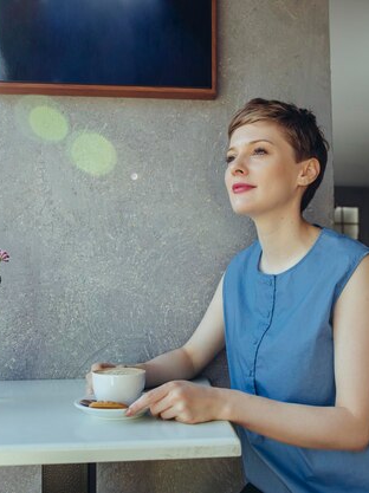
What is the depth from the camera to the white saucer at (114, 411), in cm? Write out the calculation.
Opposite edges: (74, 402), (139, 418)
Real size parallel to the image plane ~ 12.2 cm
Size in the image = sqrt((139 - 74)**2 + (418 - 402)**2) = 67 px
Focal length ~ 530 px
Depth = focal length * real size / size in the image = 530 * 12.2 / 67 = 96.5 cm
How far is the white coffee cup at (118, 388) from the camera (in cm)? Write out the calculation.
Opposite edges: (91, 385), (145, 385)
Real size parallel to the image plane ~ 10.6 cm
Size in the image = 145 - 91 = 54 px
Depth = focal length * real size / size in the image = 530 * 10.6 / 54 = 104.0 cm
